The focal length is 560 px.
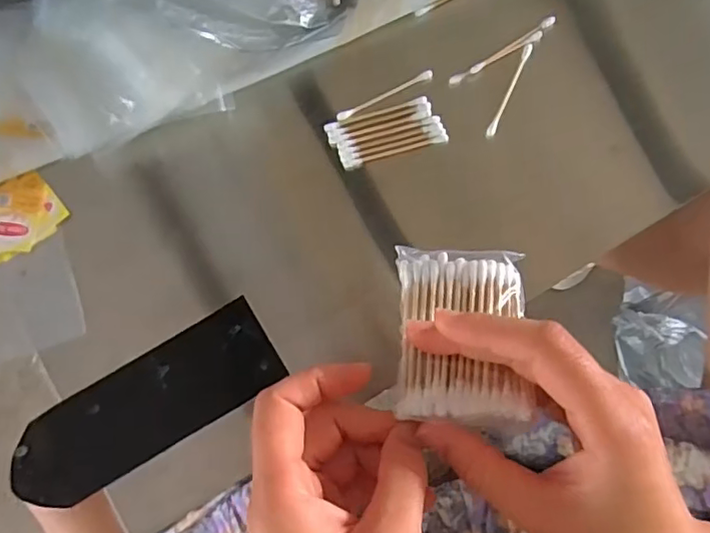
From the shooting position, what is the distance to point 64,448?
1.193 feet

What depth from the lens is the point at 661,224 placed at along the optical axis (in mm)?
477

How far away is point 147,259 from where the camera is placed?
0.42 meters

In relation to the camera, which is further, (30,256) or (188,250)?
(188,250)

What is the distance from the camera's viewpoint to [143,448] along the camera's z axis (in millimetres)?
362

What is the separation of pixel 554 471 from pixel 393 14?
311 mm

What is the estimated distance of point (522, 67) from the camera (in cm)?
38.2

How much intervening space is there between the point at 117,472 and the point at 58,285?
5.00 inches

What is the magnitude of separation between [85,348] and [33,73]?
0.18 meters

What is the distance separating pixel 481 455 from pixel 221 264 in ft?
0.91

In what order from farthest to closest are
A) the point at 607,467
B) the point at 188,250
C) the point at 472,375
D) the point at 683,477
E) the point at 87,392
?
1. the point at 188,250
2. the point at 87,392
3. the point at 683,477
4. the point at 472,375
5. the point at 607,467

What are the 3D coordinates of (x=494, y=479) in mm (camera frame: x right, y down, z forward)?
(55, 84, 220)

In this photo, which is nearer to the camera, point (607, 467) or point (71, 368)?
point (607, 467)

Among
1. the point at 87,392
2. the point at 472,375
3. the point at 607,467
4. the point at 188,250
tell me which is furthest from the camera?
the point at 188,250

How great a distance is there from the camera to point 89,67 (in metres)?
0.37

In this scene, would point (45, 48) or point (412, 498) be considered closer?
point (412, 498)

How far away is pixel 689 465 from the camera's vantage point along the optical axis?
1.073 feet

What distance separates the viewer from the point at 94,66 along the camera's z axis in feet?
1.21

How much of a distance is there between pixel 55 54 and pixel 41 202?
0.10m

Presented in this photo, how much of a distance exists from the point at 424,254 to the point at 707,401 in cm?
22.9

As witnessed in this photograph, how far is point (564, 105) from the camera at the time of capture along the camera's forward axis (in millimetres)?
378

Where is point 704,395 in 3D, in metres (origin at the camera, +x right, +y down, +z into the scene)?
(0.226, 0.083, 0.355)

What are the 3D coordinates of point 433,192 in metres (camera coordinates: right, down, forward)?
(0.055, -0.051, 0.391)
